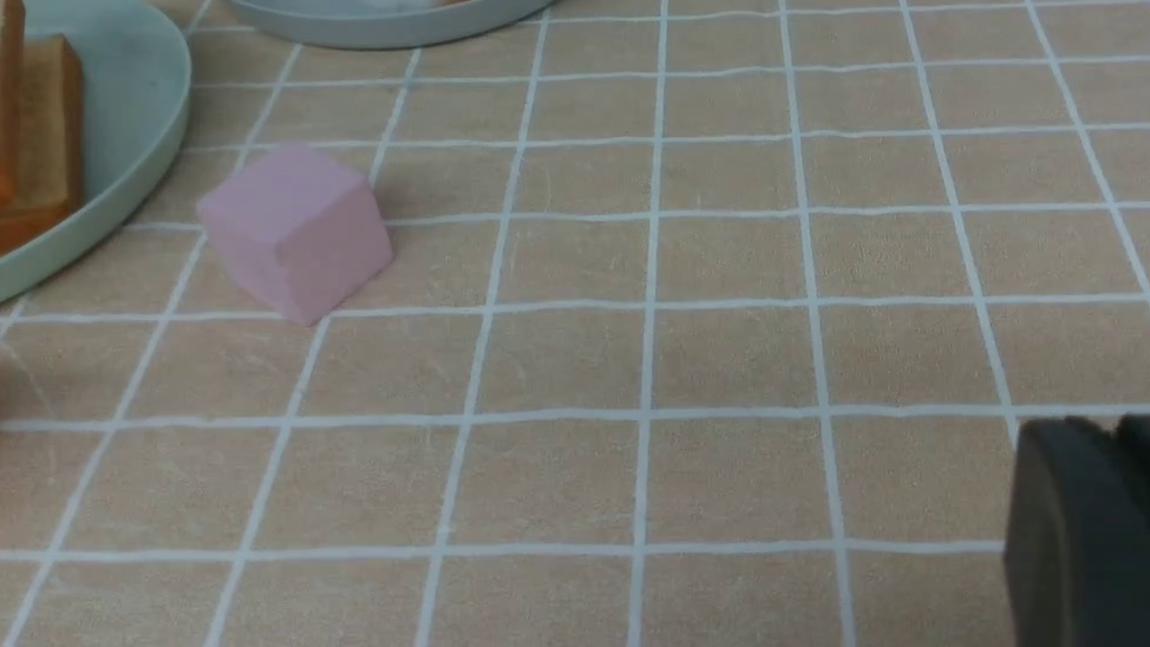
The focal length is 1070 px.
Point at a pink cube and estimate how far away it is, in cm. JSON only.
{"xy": [291, 217], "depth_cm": 29.8}
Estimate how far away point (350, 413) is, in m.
0.290
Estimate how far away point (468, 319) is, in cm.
31.4
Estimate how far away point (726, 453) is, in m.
0.275
